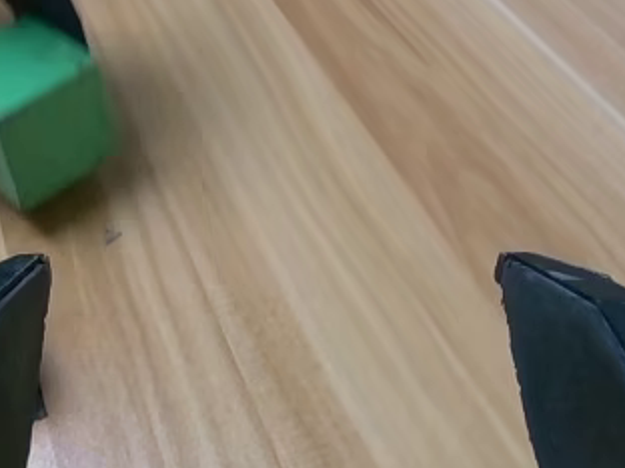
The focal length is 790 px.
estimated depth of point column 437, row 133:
30.7 cm
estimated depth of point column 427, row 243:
27.0 cm
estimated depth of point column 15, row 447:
10.2 cm
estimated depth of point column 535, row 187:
29.1 cm
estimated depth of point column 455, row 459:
21.8 cm
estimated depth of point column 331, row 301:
25.1 cm
